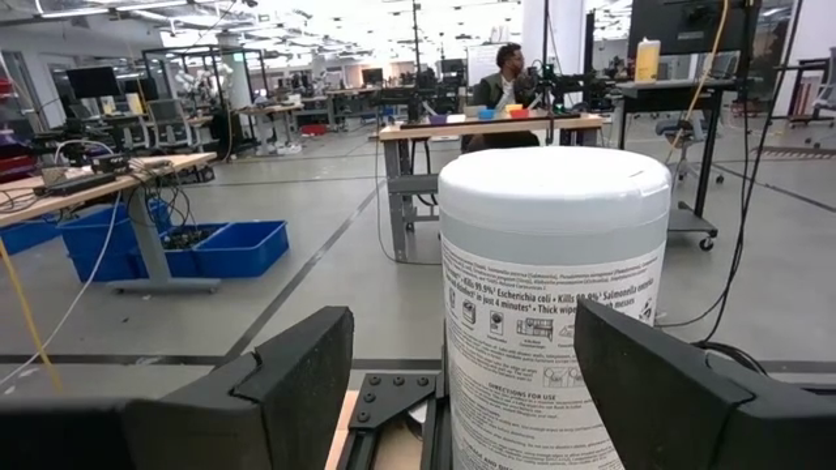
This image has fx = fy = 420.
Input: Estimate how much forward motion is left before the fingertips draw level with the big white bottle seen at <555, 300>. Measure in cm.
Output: about 5.6 centimeters
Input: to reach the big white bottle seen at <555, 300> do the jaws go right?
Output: yes
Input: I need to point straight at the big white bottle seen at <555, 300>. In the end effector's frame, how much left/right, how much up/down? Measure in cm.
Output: right 4.4 centimeters / down 2.7 centimeters
